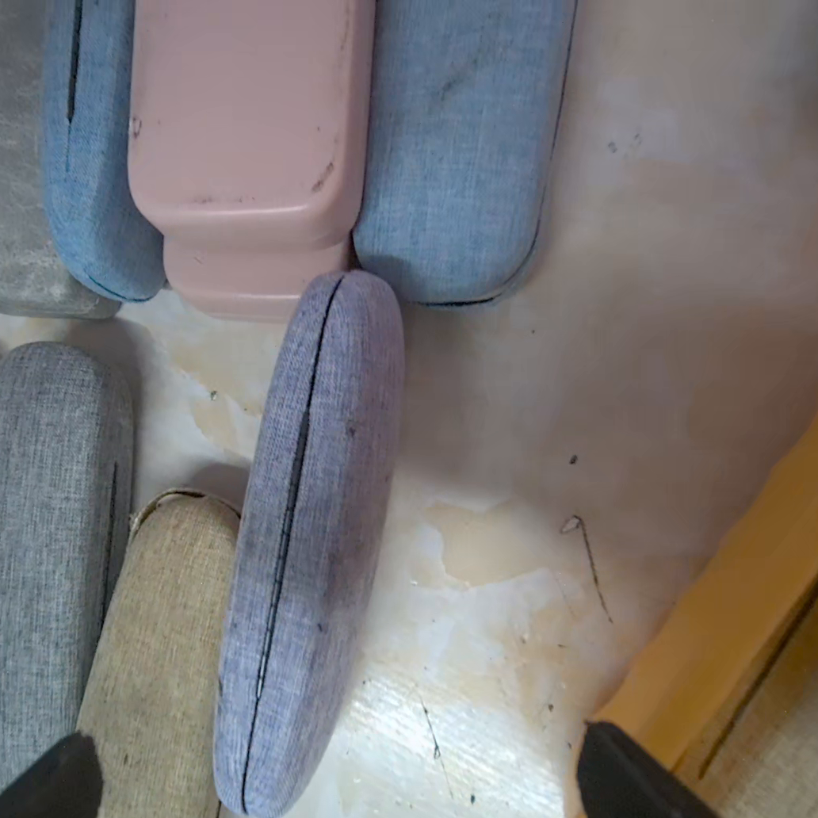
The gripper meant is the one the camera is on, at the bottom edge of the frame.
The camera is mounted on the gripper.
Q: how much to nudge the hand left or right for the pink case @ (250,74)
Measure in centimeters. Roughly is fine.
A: Roughly 3 centimeters to the left for the pink case @ (250,74).
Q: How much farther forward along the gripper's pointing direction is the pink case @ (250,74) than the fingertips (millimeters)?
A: 121 millimeters along the approach axis.
